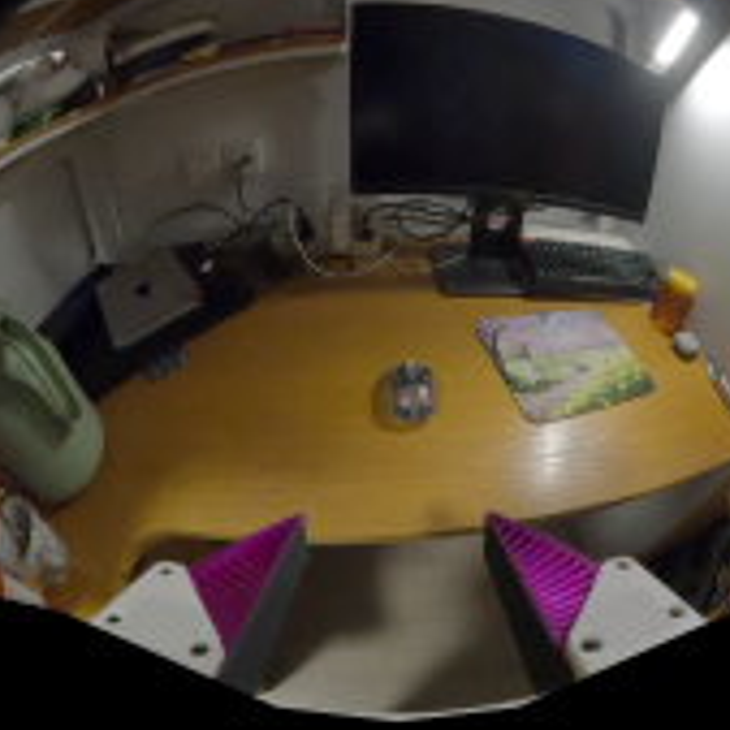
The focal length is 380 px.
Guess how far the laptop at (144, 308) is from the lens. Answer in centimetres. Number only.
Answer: 58.1
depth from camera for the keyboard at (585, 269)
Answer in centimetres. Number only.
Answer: 63.2
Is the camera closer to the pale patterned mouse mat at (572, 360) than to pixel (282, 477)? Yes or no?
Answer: No
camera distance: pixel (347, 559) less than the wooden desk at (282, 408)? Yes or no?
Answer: No
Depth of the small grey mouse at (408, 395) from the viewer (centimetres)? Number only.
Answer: 45.5
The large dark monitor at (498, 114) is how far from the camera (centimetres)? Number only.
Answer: 45.2
